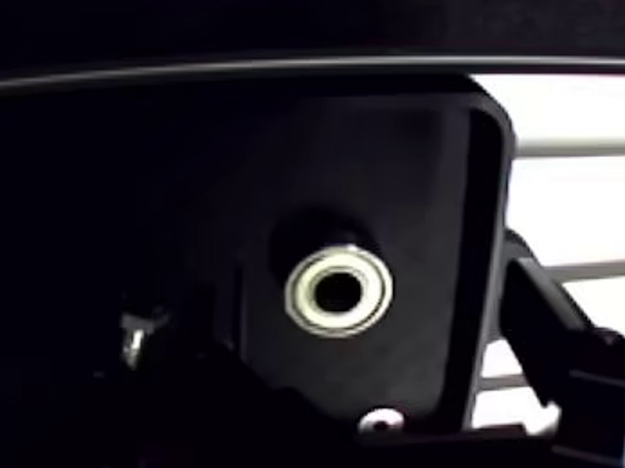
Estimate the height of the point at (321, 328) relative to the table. About 1.5 cm
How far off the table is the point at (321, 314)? About 1.6 cm
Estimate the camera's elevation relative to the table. About 19.9 cm
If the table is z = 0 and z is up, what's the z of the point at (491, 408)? About 0.0 cm
